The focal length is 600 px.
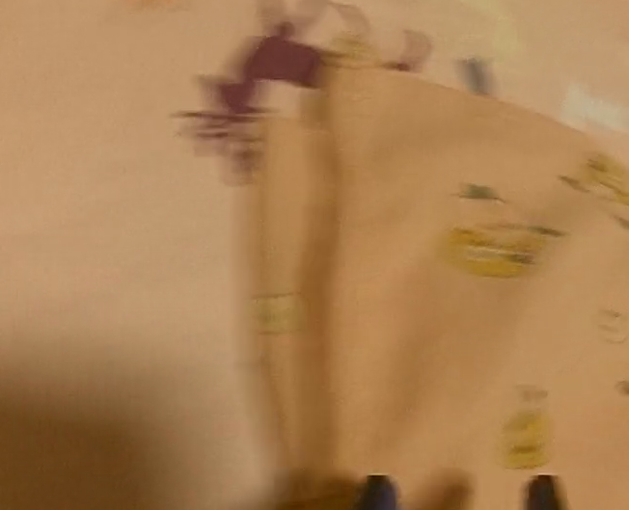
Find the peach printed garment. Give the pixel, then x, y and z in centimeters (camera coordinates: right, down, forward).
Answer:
(571,337), at (8.2, 2.6, 17.4)

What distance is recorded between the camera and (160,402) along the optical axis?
13.7 cm

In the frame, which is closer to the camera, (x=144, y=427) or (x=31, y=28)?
(x=144, y=427)

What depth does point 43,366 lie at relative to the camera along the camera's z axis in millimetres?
131

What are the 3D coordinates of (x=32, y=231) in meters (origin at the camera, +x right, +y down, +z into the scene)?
(-0.076, -0.008, 0.146)

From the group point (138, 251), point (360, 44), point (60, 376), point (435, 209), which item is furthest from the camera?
point (360, 44)

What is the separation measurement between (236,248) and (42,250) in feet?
0.178

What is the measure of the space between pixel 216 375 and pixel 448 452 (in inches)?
2.46

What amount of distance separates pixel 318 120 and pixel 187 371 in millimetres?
98

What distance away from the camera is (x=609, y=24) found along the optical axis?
1.110ft

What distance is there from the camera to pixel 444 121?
0.214 meters

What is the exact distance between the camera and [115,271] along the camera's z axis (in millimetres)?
149

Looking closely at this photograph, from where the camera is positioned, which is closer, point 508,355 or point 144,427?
point 144,427

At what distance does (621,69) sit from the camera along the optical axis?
312 millimetres

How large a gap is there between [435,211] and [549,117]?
10.4cm

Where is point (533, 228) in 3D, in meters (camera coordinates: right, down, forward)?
(0.076, -0.011, 0.197)

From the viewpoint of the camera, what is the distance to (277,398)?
14.7cm

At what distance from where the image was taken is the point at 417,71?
232mm
